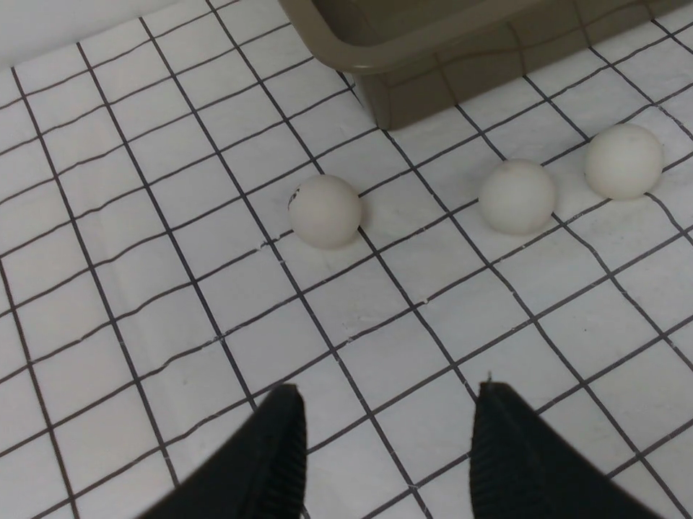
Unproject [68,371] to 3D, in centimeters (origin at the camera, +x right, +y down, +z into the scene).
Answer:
(-14.4, 5.9, 34.7)

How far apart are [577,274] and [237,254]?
187mm

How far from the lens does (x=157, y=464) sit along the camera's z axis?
31.6 cm

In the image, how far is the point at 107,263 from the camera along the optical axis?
379 millimetres

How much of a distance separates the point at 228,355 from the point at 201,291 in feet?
0.14

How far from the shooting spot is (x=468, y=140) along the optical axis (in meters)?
0.39

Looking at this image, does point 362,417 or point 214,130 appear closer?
point 362,417

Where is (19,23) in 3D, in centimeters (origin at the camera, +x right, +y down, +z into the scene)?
(-22.0, -15.9, 45.3)

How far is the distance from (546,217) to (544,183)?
19 millimetres

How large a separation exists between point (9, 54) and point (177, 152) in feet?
0.51

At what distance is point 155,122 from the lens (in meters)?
0.43

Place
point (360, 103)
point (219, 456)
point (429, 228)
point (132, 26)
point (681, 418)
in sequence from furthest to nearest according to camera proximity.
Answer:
1. point (132, 26)
2. point (360, 103)
3. point (429, 228)
4. point (681, 418)
5. point (219, 456)

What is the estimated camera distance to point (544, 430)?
95 millimetres

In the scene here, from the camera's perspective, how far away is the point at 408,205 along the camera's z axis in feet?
1.22

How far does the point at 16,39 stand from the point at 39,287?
194 millimetres

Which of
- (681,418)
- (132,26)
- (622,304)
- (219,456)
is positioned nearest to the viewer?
(219,456)

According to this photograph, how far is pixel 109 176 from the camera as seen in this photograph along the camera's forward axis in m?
0.41

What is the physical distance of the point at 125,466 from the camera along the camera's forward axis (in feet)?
1.04

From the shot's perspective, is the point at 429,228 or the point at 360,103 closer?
the point at 429,228

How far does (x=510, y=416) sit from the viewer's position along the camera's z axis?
9.8cm

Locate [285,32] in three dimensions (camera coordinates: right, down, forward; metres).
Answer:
(-0.042, -0.158, 0.458)

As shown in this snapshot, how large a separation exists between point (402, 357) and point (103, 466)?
0.505 feet

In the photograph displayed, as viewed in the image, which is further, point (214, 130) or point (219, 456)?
point (214, 130)
